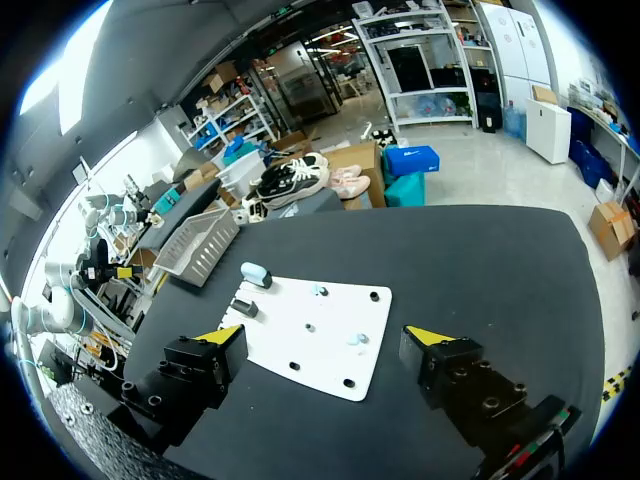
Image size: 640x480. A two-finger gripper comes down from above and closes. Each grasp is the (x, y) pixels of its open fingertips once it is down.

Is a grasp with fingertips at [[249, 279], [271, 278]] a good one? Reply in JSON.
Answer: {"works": false, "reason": "too_narrow"}

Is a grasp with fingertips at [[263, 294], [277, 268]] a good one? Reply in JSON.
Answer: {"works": true}

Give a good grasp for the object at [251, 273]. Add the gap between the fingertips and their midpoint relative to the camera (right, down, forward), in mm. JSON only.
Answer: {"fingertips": [[250, 292], [267, 264]], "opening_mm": 63, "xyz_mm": [-119, 50, 372]}

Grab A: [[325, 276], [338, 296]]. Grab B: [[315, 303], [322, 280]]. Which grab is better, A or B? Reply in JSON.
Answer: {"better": "B", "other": "slips"}

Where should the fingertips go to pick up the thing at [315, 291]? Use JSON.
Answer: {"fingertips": [[316, 301], [324, 282]]}

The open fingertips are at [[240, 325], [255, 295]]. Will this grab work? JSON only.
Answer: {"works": true}

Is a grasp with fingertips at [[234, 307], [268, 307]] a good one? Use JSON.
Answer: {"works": true}

